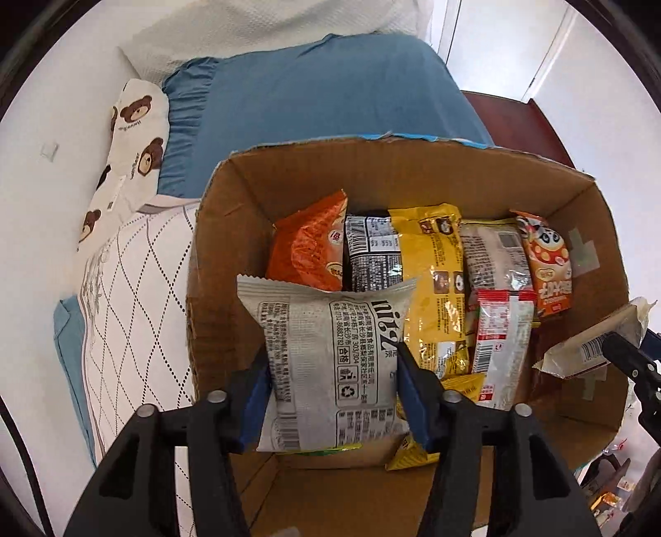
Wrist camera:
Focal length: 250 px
How far back from the lens is the surface at [296, 471], in inches? Tell me briefly. Somewhere near 7in.
Of the two, the surface at [214, 184] and the surface at [143, 313], which one is farther back? Tell me briefly. Probably the surface at [143, 313].
distance from the surface at [262, 162] to the surface at [259, 421], in inches? Tell me briefly. Best guess: 6in.
The surface at [143, 313] from the surface at [452, 79], distance, in inches? Tell me briefly. 48in or so.
